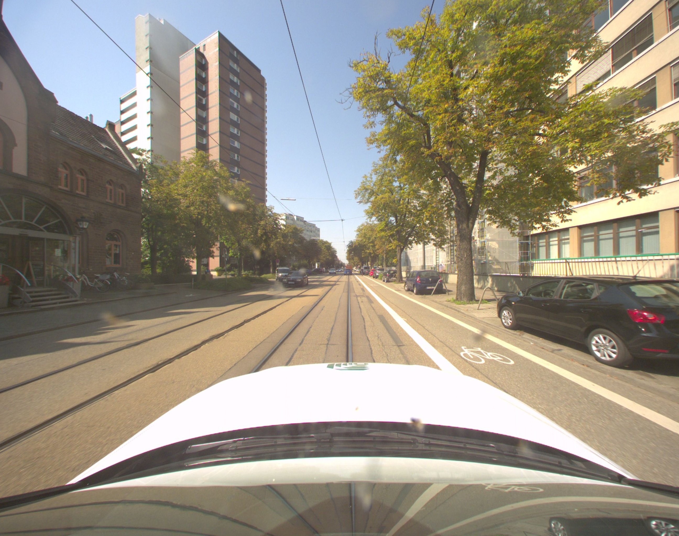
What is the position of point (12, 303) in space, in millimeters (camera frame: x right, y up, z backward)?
(-11997, -1343, -9187)

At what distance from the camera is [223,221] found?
75.3 ft

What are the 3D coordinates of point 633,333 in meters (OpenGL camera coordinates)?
(4.35, -0.99, -3.82)

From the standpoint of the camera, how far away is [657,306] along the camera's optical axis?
3777 mm

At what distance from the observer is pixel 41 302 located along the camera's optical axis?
10287 mm

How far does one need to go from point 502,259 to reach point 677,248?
1083 centimetres

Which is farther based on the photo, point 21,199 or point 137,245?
point 137,245

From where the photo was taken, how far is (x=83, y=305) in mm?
10512

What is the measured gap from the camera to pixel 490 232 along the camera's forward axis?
26187 mm

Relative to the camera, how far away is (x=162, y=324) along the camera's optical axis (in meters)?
7.54

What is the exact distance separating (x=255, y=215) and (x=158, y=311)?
18983 millimetres

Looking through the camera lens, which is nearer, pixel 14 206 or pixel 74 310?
pixel 74 310

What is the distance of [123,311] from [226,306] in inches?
151

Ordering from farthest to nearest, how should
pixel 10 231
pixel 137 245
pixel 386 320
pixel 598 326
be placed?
pixel 137 245 > pixel 10 231 > pixel 386 320 > pixel 598 326

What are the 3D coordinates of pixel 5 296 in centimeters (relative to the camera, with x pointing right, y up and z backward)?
(-1171, -101, -878)

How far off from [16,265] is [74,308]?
4266 millimetres

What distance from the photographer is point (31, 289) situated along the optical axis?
36.5 ft

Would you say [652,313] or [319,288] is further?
[319,288]

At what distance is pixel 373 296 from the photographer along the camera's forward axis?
1425 centimetres

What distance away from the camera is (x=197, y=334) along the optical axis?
6255 millimetres

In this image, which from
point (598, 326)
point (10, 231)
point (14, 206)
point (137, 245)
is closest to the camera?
point (598, 326)

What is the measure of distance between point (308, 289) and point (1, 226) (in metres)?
15.0

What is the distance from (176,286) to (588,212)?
33898mm
